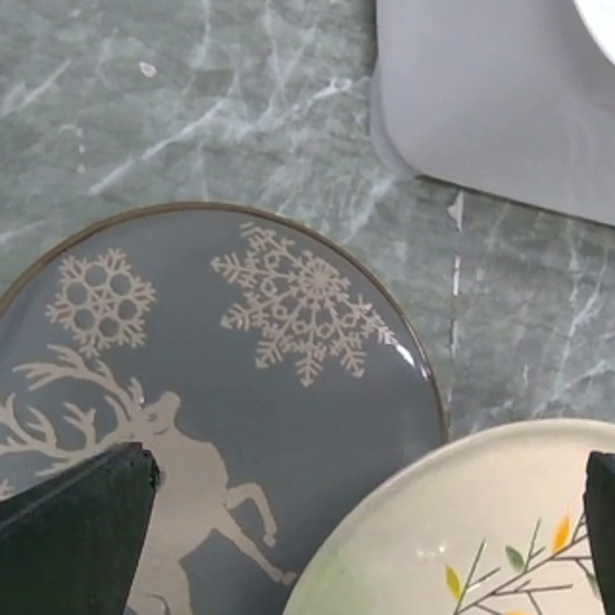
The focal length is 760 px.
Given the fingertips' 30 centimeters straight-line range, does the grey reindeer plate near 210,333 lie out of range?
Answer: No.
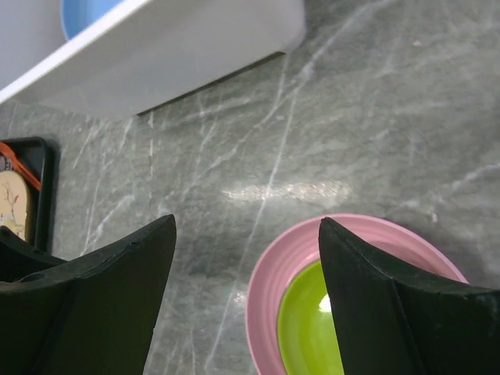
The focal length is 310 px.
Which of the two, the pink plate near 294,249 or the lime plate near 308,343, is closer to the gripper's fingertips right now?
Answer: The pink plate.
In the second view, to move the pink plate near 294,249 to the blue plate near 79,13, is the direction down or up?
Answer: Up.
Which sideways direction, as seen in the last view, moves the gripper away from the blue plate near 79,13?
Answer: Right.
